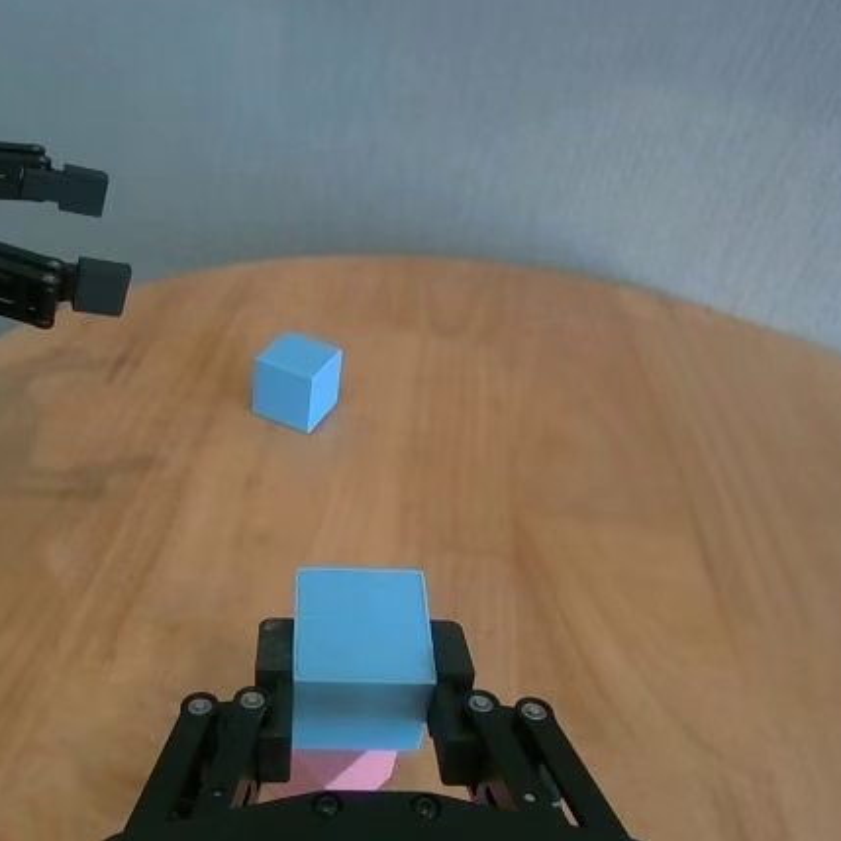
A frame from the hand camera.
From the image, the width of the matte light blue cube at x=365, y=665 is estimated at 0.028 m.
